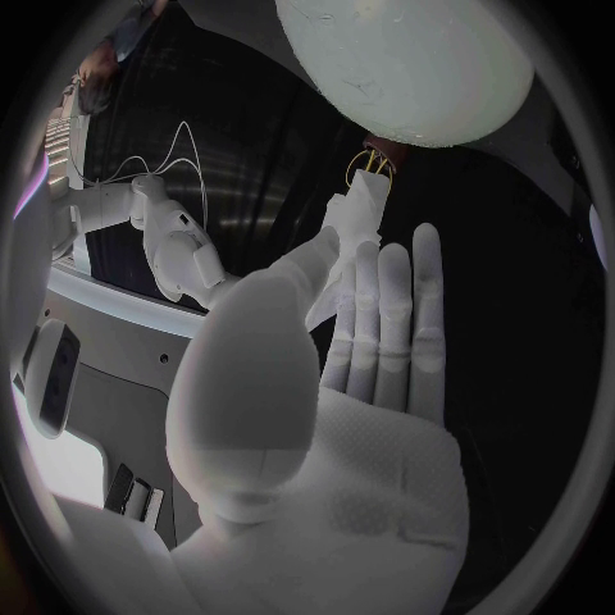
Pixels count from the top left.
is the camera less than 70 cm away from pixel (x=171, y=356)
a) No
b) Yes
a
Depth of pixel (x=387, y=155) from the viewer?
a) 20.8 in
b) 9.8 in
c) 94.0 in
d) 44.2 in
b
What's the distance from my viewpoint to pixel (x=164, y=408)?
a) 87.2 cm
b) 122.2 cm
a
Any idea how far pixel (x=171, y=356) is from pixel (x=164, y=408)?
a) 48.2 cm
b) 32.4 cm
b
